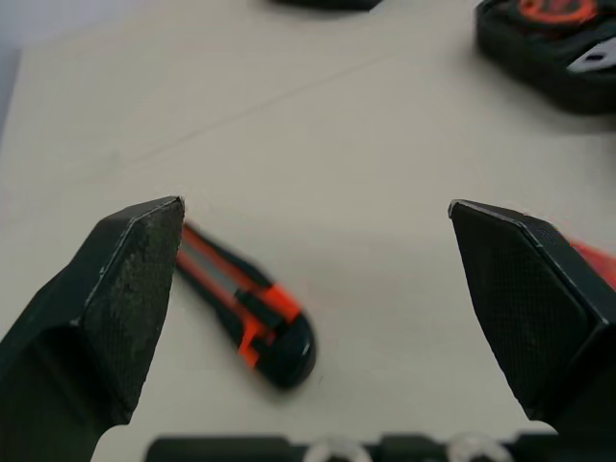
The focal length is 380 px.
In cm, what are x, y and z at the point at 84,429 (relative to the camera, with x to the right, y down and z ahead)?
(-3.5, 3.2, 5.9)

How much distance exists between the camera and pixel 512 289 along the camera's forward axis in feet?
0.236

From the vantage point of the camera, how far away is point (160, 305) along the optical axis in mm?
80

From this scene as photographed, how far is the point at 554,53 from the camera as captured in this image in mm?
276

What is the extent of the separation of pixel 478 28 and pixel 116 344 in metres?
0.396

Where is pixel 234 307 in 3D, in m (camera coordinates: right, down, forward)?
(-0.042, 0.044, 0.215)

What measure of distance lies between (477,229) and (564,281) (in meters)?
0.028

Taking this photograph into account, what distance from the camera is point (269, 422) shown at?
0.566ft

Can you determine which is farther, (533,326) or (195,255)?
(195,255)

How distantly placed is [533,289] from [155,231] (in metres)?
0.073

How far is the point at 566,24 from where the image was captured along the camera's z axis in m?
0.283

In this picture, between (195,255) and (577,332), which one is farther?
(195,255)

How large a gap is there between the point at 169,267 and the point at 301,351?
115 millimetres

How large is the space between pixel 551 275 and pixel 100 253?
7.6 cm

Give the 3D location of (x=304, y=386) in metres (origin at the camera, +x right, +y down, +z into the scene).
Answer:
(-0.002, 0.074, 0.179)

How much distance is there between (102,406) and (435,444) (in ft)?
0.177

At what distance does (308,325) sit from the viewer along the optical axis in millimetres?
197

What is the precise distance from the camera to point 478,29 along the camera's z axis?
345 mm

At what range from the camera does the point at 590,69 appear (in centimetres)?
25.7

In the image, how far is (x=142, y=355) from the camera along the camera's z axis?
0.233ft
